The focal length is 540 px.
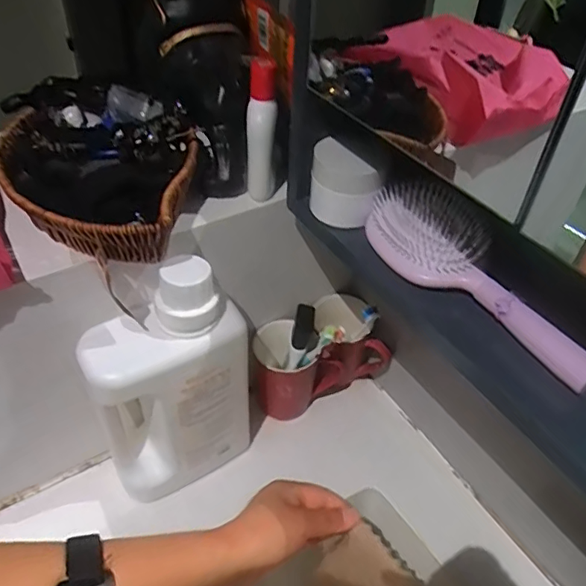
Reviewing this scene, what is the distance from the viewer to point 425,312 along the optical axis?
0.672 metres

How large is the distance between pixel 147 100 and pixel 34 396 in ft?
1.081

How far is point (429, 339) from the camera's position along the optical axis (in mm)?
679

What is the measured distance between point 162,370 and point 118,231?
0.134 meters

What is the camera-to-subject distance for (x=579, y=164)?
2.835 ft

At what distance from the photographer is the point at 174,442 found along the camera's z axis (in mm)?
573

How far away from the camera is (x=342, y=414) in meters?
0.722

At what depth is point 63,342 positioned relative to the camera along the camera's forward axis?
51.9 centimetres

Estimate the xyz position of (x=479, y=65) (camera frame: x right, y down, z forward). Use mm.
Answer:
(270, -329, 777)

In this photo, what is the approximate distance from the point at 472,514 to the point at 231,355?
35.1 cm

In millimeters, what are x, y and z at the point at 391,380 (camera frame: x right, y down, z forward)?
(136, 121, 744)

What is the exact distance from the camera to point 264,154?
21.18 inches

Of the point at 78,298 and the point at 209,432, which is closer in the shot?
the point at 78,298

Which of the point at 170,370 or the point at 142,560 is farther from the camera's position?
the point at 170,370

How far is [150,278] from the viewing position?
20.92 inches

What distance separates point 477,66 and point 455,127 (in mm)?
173

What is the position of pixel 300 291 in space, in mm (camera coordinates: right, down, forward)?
(9, -1, 684)

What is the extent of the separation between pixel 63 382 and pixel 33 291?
13.1 centimetres

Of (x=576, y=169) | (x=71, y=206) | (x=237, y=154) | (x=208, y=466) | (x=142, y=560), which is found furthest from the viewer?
(x=576, y=169)

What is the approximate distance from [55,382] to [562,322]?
1.606ft

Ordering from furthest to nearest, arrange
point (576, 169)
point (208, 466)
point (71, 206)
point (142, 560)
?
1. point (576, 169)
2. point (208, 466)
3. point (71, 206)
4. point (142, 560)

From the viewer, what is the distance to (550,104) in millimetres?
675

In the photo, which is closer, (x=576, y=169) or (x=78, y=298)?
(x=78, y=298)
